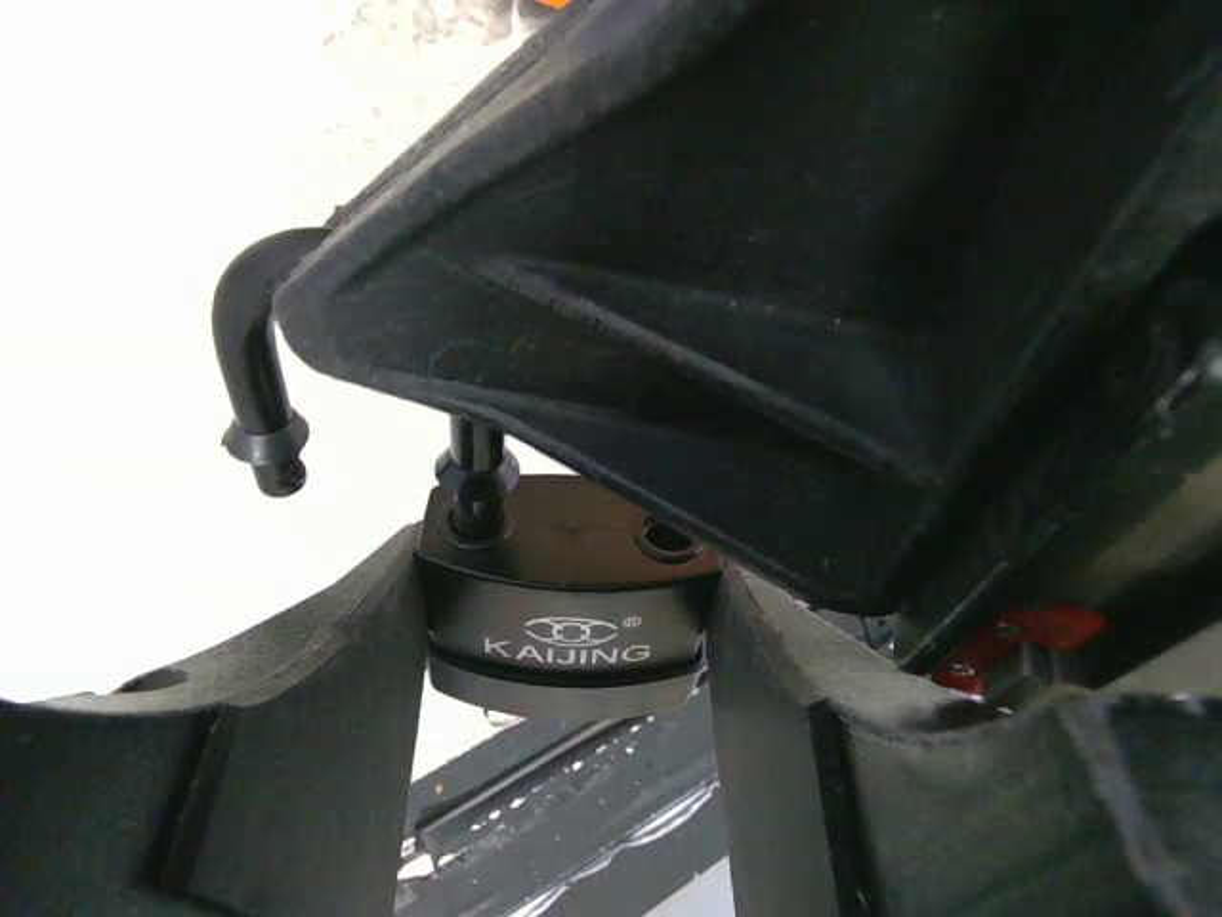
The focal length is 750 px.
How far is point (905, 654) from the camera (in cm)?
8.2
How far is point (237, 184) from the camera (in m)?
0.315
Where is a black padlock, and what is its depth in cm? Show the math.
Position in the image: (569, 616)
Endpoints: (426, 597), (713, 597)
Size in pixels = 713 − 426 = 287 px
Real size ≈ 5.0 cm
Depth = focal length × real size / size in pixels = 750 × 5.0 / 287 = 13.1 cm
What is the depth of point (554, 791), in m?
0.418
